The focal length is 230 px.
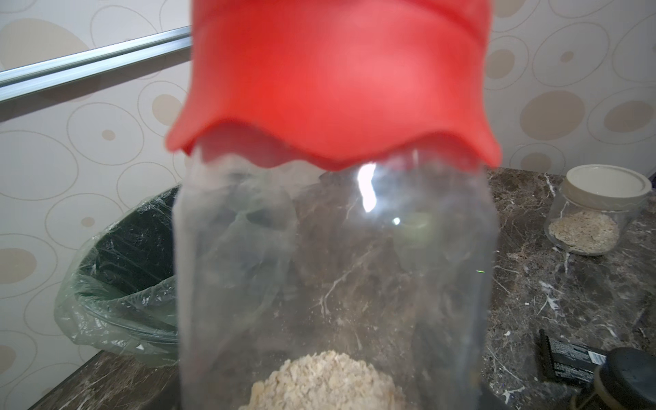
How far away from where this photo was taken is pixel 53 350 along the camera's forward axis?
0.44 meters

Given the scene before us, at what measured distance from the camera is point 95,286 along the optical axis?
212 mm

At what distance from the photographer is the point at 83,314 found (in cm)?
18.9

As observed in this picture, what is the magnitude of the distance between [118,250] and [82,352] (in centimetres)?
38.9

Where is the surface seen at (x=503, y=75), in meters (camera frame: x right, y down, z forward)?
(0.415, -0.282, 0.534)

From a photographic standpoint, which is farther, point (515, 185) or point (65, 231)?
point (515, 185)

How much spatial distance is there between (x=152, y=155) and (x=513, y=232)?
73.2 cm

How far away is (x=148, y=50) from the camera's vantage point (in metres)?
0.41

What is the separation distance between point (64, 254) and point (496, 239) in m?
0.80

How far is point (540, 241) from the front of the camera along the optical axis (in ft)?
1.31

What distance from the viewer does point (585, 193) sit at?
0.32 metres

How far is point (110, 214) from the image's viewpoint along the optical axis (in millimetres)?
455

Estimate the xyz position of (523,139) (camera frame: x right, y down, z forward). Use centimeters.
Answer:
(49.6, -15.2, 57.2)

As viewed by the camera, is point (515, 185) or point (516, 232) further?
point (515, 185)

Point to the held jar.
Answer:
[333, 265]

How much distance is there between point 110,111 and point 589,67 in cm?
91.3

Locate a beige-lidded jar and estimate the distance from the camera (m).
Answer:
(596, 209), 0.318 m

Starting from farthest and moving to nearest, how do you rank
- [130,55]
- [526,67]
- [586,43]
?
[526,67] > [586,43] > [130,55]

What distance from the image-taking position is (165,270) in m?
0.33
